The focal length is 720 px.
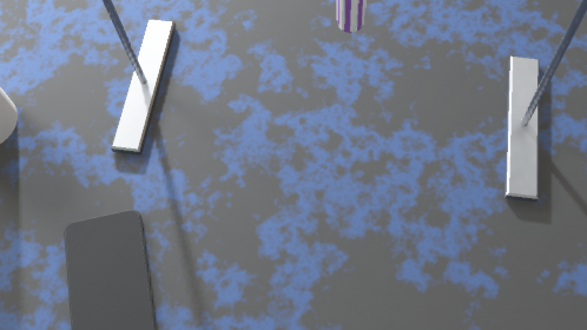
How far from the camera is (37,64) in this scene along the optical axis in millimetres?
785

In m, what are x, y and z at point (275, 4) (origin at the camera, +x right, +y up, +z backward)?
(-0.020, 0.181, -0.804)

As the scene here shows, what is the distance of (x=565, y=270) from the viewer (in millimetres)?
659

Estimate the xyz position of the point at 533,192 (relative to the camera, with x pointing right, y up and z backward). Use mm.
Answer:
(230, -27, -680)

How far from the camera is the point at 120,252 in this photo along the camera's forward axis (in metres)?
0.680

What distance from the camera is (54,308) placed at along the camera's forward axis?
66.9cm

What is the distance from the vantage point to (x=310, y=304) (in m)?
0.658

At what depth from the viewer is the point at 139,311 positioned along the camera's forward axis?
0.655 metres

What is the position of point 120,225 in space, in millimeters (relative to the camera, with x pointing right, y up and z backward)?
(-166, -58, -692)

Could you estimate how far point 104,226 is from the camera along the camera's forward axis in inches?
27.25

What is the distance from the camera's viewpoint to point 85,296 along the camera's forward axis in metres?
0.664

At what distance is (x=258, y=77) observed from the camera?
76.5 cm

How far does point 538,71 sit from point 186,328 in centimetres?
43.7
